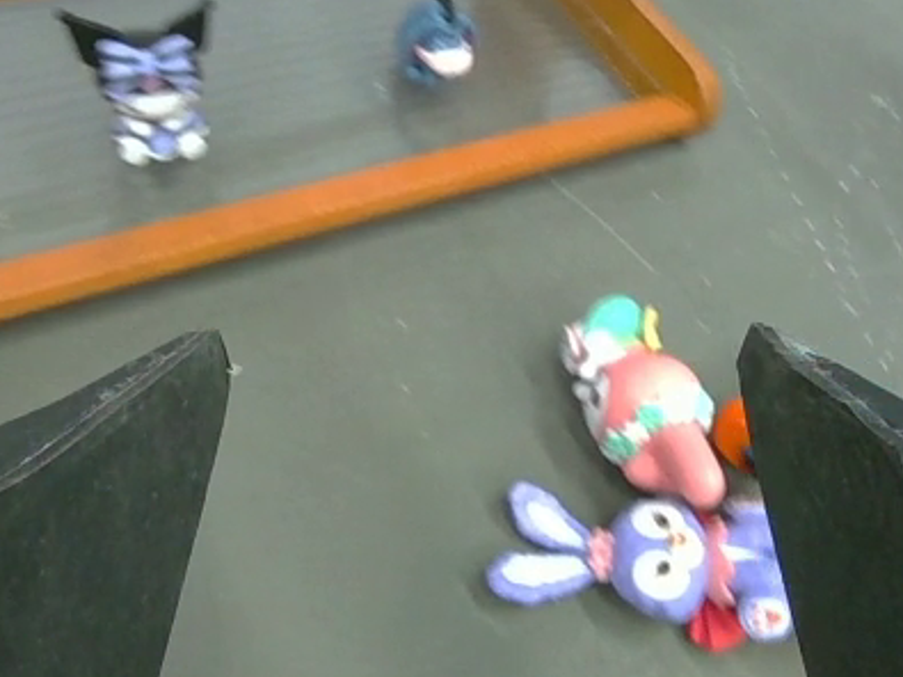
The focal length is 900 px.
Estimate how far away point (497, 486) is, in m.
0.30
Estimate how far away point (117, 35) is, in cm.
30.8
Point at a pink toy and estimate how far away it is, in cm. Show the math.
Pixel: (648, 408)
Opposite edges: (586, 314), (710, 509)
Size in the image = sqrt((710 - 586)^2 + (509 - 314)^2) = 231 px
Actual size: about 7.7 cm
Depth = focal length * actual size / size in the image = 900 * 7.7 / 231 = 30.0 cm
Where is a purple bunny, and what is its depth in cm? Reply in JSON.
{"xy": [652, 556], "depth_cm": 26.9}
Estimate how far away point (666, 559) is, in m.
0.27
